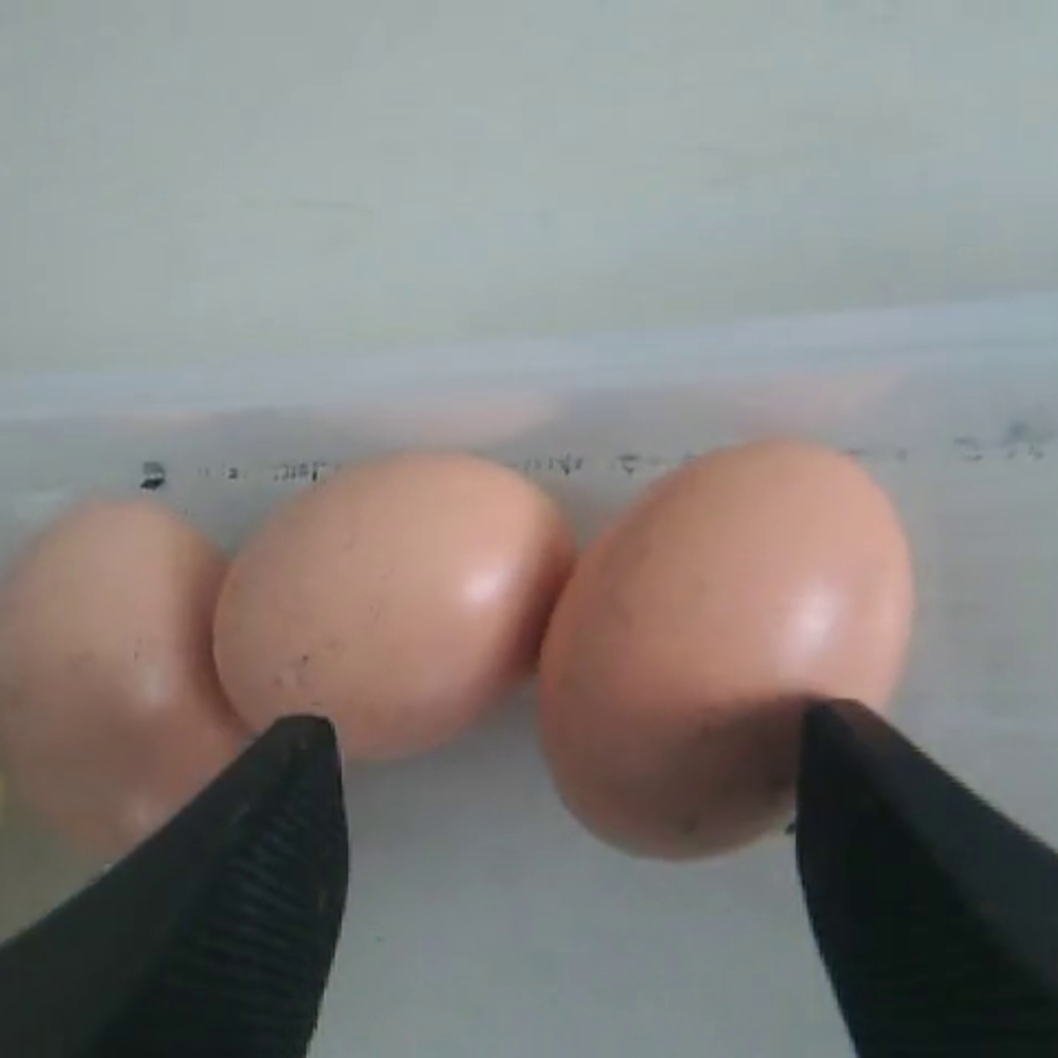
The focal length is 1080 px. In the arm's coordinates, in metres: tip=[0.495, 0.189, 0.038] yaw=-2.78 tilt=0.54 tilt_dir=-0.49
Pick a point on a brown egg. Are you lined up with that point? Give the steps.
Brown egg: pixel (750, 594)
Going straight down, the gripper lands at: (600, 769)
Offset right in the image ≈ 0.019 m
Offset up in the image ≈ 0.022 m
Image right, in the arm's axes = (cos(yaw), sin(yaw)) = (cos(-2.78), sin(-2.78)) = (-0.935, -0.354)
Image up, in the arm's axes = (-sin(yaw), cos(yaw)) = (0.354, -0.935)
Move = offset right × image right + offset up × image up = 0.019 × (-0.935, -0.354) + 0.022 × (0.354, -0.935) = (-0.010, -0.027) m
New position = tip + move = (0.495, 0.189) + (-0.010, -0.027) = (0.485, 0.162) m
Distance to move = √((-0.010)² + (-0.027)²) = 0.029 m
Lined up (within 0.02 m)? 0.029 ≥ 0.02, so no
